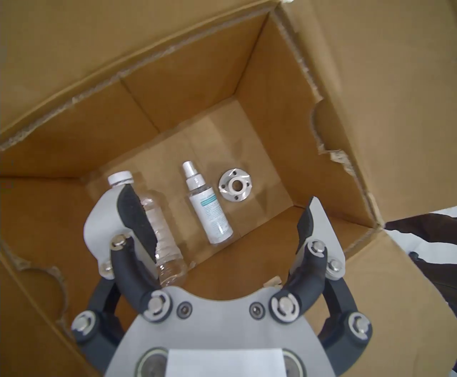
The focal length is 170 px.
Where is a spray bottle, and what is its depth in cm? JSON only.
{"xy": [208, 210], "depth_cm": 25.0}
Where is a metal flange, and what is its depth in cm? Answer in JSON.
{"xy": [235, 184], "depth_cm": 28.8}
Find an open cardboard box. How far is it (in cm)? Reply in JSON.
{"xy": [178, 89], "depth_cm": 18.5}
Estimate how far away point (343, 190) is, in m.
0.179
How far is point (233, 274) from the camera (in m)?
0.216
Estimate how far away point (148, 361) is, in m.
0.046
